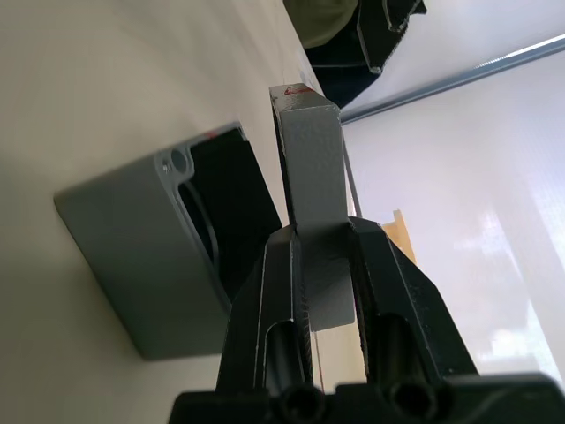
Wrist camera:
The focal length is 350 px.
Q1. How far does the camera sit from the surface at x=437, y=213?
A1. 35.4 inches.

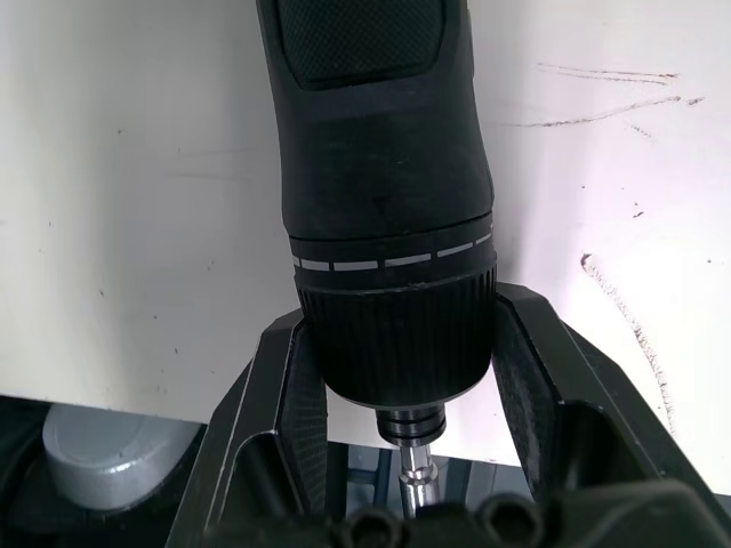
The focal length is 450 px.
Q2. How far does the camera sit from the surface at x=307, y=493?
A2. 2.7 inches.

